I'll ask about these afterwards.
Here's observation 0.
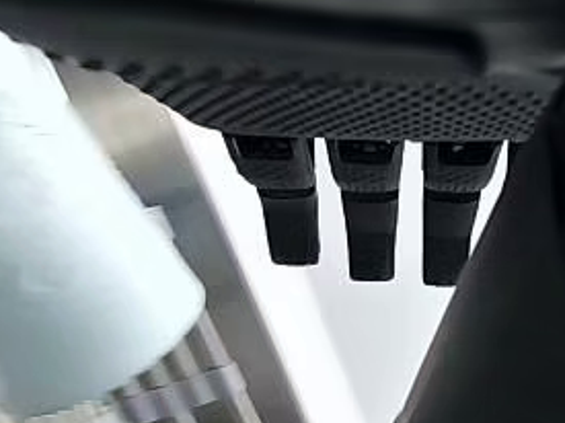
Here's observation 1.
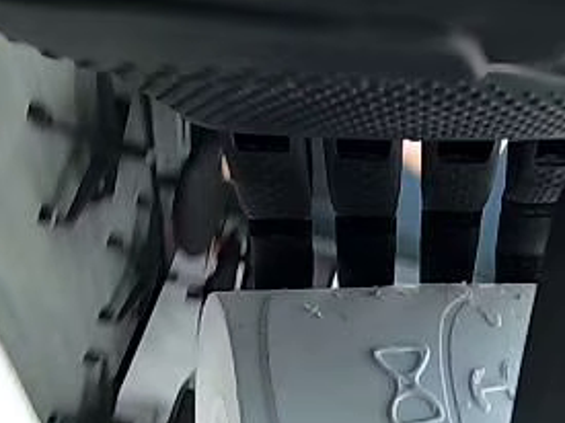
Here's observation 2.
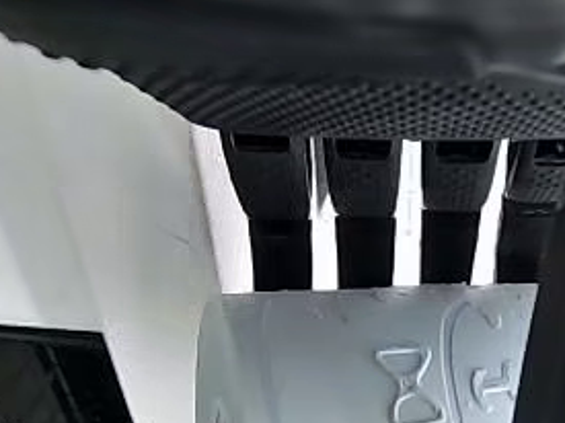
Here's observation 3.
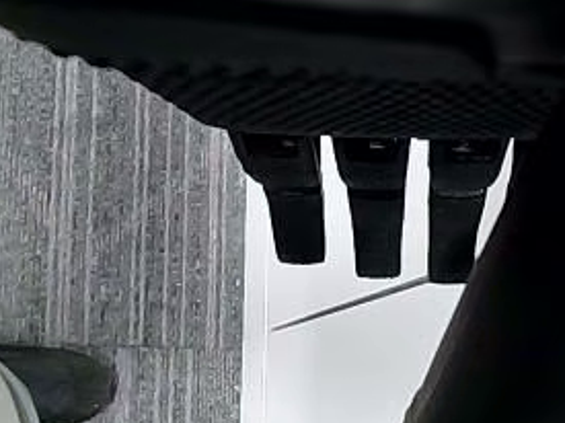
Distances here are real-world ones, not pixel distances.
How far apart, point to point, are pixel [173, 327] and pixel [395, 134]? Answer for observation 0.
7 in.
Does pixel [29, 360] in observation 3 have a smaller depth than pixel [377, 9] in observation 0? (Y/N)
N.
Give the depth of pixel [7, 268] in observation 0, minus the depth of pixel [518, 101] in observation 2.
5 in.
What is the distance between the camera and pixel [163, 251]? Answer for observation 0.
10 in.
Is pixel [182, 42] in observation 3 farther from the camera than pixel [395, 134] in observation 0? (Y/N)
N.
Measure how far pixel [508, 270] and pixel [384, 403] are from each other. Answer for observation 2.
2 in.
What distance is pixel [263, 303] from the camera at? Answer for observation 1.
5 in.
